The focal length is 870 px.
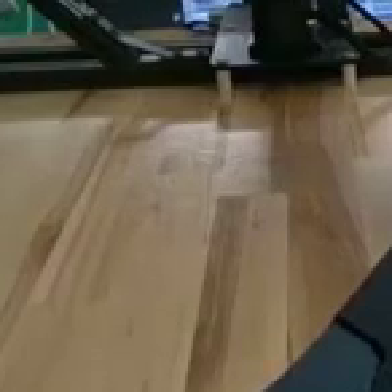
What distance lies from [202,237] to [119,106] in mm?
245

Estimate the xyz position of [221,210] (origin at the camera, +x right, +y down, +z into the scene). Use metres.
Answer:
(0.018, 0.008, 0.546)

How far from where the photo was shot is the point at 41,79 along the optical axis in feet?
2.598

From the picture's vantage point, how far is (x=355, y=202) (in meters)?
0.537

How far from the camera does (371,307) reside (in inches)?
3.04

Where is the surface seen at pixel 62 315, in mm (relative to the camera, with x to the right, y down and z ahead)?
(-62, 57, 463)

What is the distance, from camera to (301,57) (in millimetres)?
747

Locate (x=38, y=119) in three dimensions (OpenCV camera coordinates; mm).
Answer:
(-119, -62, 726)

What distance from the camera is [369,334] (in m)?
0.072

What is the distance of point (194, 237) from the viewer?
1.711 ft

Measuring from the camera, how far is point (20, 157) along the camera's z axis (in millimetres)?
659

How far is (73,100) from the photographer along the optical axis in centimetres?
76.0

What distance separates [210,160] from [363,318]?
0.545 meters

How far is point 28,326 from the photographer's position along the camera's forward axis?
0.459 metres
